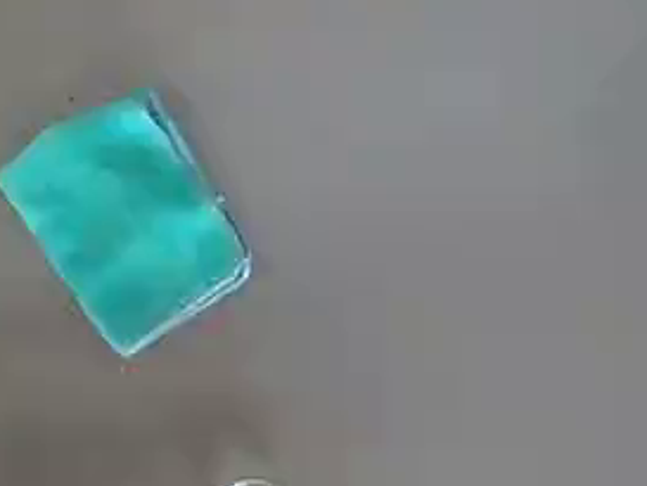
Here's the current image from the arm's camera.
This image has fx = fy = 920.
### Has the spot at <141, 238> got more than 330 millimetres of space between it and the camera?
yes

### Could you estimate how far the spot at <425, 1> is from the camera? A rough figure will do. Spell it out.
five hundred ninety-nine millimetres

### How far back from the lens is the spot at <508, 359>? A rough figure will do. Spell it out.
six hundred twenty-one millimetres

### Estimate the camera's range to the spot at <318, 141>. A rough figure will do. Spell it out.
six hundred four millimetres

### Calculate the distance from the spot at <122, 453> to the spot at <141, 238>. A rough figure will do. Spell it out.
one hundred fifty millimetres

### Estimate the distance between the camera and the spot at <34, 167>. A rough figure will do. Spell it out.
five hundred seventy-five millimetres

